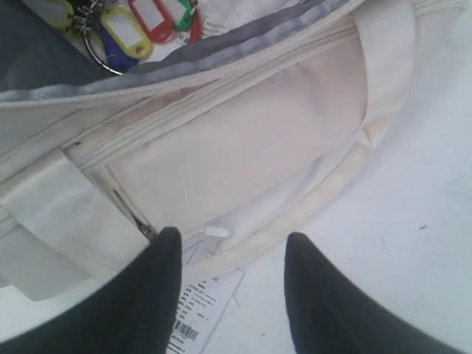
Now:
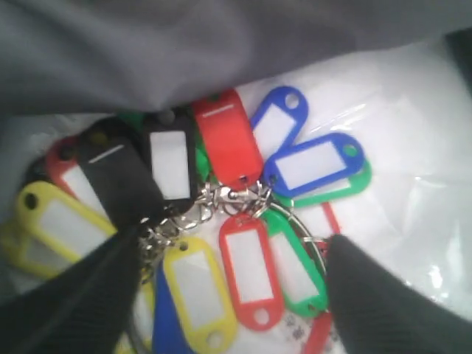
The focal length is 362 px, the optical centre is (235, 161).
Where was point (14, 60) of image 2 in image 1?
out of view
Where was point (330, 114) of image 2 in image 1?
out of view
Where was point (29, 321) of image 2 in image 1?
on the gripper
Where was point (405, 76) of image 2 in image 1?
out of view
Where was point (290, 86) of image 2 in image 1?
out of view
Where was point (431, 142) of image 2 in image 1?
out of view
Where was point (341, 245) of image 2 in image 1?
on the gripper
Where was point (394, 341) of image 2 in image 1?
on the gripper
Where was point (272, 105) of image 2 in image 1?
out of view
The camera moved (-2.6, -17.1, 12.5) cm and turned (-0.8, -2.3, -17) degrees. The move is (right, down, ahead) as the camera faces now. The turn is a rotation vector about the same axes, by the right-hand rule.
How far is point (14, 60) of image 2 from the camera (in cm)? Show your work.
Same point in image 1: out of view, so can't triangulate
Estimated depth ≈ 11.8 cm
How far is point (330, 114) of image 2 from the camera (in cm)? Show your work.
Same point in image 1: out of view, so can't triangulate
Estimated depth ≈ 16.6 cm
